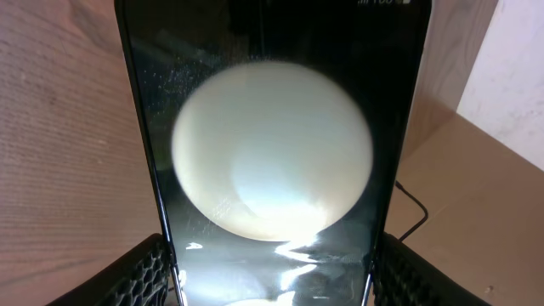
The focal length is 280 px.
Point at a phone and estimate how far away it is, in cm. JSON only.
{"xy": [355, 39], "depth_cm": 6.4}
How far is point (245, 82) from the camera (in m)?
0.068
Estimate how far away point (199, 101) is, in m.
0.071
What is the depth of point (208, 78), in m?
0.069
